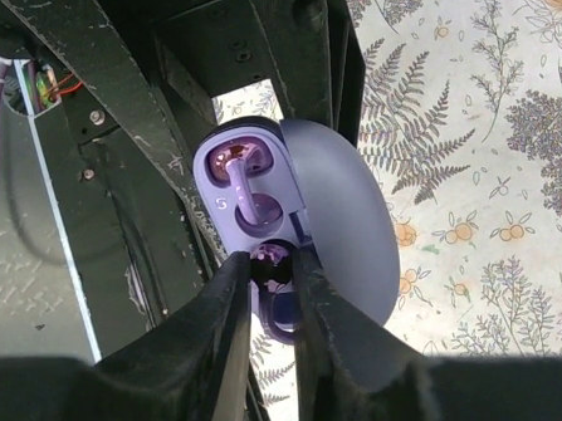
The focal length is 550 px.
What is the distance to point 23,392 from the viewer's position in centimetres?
3.2

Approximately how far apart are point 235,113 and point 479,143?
7.94 inches

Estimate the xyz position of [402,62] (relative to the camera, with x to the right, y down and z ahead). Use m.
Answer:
(0.097, -0.118, 0.431)

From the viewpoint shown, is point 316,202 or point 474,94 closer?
point 316,202

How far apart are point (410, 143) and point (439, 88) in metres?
0.048

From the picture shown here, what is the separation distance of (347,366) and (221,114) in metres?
0.419

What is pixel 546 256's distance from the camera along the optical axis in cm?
39.1

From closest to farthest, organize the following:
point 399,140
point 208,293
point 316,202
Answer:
1. point 208,293
2. point 316,202
3. point 399,140

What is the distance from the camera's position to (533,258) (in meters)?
0.393

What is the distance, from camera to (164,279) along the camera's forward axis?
0.483 metres

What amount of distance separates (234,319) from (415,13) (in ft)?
1.291

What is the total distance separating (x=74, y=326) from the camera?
50.7 cm

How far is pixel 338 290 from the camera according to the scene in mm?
135

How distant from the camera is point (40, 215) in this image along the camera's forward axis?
20.77 inches

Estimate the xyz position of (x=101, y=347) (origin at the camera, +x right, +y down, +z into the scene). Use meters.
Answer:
(-0.164, 0.124, 0.495)

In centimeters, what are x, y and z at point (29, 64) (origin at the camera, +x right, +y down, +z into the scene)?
(-25.7, -14.9, 54.7)

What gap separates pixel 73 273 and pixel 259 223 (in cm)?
41.7

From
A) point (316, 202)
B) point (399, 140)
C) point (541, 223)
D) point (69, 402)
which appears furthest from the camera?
point (399, 140)

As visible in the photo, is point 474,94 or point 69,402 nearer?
point 69,402

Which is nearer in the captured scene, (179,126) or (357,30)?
(179,126)

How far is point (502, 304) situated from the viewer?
398mm

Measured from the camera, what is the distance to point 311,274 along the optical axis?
0.397 feet

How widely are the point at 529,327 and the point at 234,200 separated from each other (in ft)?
1.055
